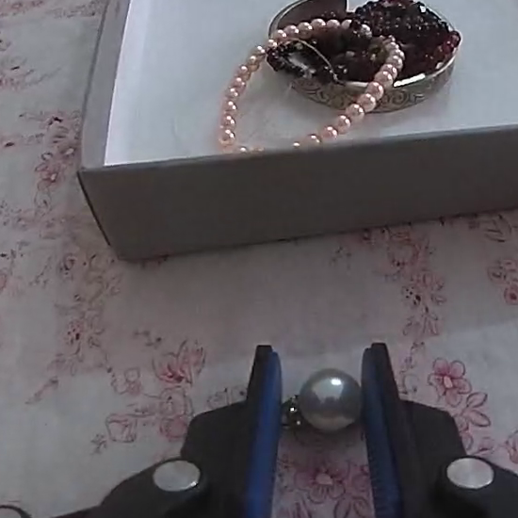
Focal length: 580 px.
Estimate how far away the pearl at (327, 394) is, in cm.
12.5
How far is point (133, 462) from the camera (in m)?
0.114
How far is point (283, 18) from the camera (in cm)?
20.0
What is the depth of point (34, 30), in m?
0.227
